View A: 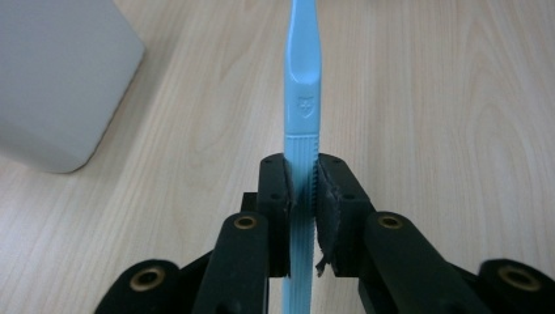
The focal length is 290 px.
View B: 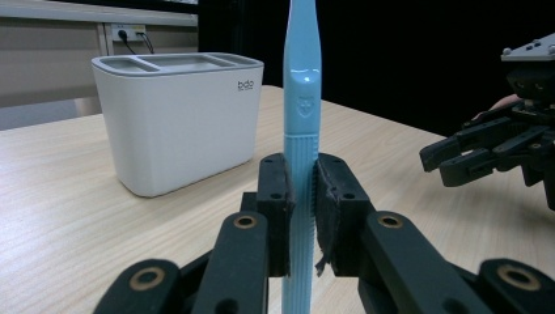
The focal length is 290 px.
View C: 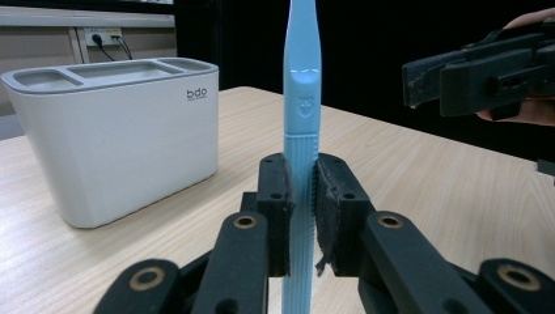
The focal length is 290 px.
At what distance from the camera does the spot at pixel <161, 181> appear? roughly 25.3 centimeters
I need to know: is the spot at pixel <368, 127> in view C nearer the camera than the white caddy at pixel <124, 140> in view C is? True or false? false
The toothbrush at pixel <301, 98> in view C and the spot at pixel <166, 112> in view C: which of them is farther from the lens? the spot at pixel <166, 112> in view C
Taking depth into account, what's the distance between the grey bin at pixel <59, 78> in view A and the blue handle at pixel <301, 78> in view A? roughly 19.7 centimeters
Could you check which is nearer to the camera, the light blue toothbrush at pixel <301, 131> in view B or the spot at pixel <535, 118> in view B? the light blue toothbrush at pixel <301, 131> in view B
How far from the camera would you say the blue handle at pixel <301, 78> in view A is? roughly 8.1 centimeters
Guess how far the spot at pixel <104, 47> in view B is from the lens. roughly 136.9 centimeters
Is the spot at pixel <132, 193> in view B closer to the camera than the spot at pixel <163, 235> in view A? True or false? false
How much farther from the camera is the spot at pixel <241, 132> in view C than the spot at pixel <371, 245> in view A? 35.7 centimeters
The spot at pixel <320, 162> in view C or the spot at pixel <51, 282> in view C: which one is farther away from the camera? the spot at pixel <51, 282> in view C
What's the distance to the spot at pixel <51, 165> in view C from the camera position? roughly 19.7 centimeters
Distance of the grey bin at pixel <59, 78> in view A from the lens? roughly 19.5 centimeters
